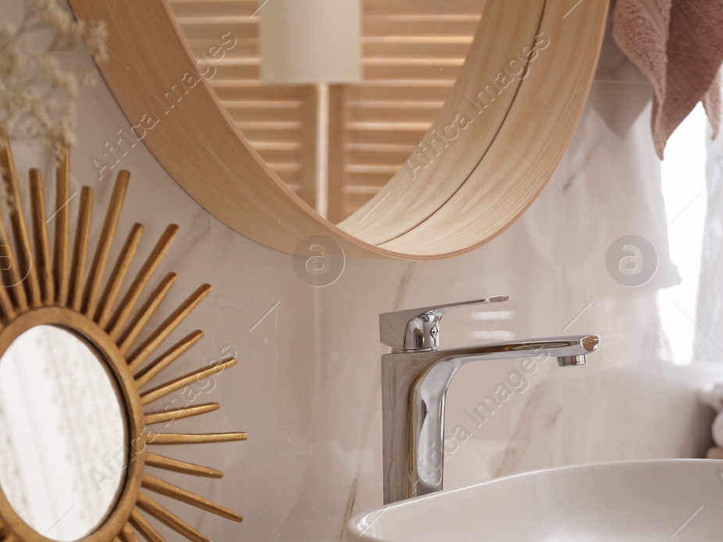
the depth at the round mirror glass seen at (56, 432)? 125 cm.
